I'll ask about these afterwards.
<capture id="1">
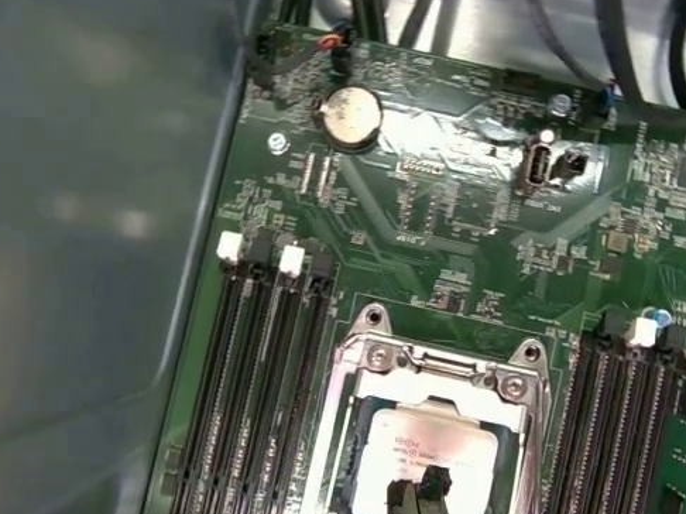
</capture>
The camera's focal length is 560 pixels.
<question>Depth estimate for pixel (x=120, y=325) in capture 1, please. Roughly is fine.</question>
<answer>Looks like 16 centimeters.</answer>
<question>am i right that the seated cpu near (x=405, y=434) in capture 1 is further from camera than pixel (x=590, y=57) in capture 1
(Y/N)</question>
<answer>N</answer>
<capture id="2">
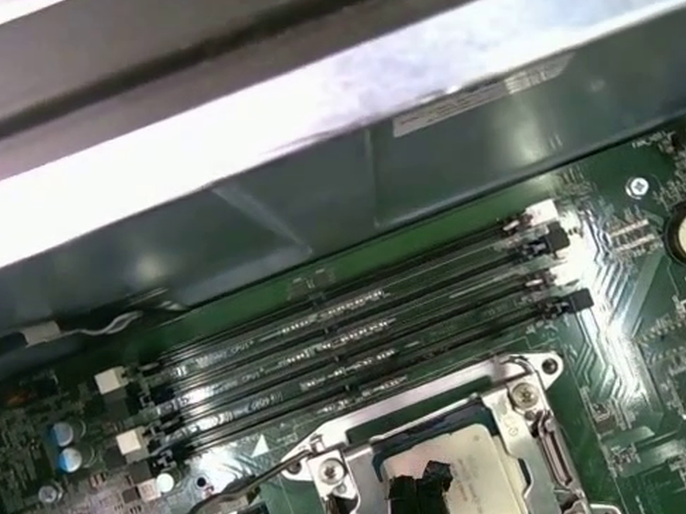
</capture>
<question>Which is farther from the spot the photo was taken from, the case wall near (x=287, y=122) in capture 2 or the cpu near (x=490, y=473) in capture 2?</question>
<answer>My answer is the cpu.</answer>
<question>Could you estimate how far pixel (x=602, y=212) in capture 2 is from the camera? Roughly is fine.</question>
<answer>Approximately 19 centimeters.</answer>
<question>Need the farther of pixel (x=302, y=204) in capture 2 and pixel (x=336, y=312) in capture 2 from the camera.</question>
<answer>That would be pixel (x=336, y=312) in capture 2.</answer>
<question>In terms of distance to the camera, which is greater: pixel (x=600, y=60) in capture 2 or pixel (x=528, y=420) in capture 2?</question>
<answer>Pixel (x=528, y=420) in capture 2 is farther.</answer>
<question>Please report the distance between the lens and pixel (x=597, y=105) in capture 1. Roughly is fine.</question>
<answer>Looks like 18 centimeters.</answer>
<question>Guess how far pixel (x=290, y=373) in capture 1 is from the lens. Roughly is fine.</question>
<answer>It's about 19 centimeters away.</answer>
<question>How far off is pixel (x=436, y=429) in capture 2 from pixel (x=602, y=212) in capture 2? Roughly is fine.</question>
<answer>It's about 10 centimeters.</answer>
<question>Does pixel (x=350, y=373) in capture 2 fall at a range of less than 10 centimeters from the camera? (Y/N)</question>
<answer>N</answer>
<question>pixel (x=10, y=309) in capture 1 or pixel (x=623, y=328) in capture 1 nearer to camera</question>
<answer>It looks like pixel (x=10, y=309) in capture 1 is nearer.</answer>
